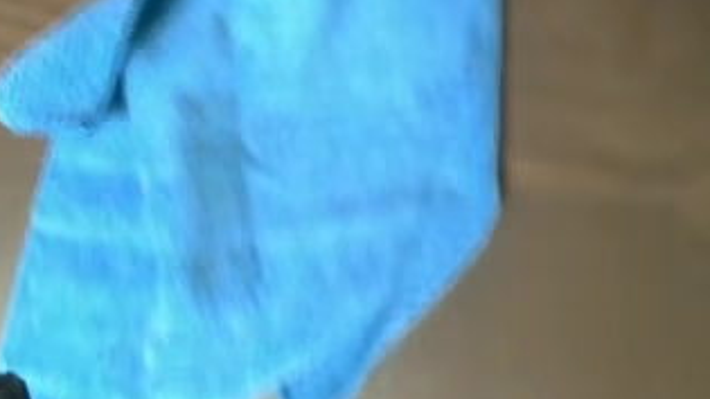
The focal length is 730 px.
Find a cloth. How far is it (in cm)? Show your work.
Position in the image: (258, 95)
Edges: (32, 219), (500, 91)
Size in pixels = sqrt((500 - 32)^2 + (219 - 91)^2) = 485 px
True size ≈ 23.3 cm
Distance = focal length * true size / size in pixels = 730 * 23.3 / 485 = 35.1 cm
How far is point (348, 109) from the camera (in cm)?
33.8
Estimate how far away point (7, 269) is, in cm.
35.5
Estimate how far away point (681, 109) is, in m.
0.340
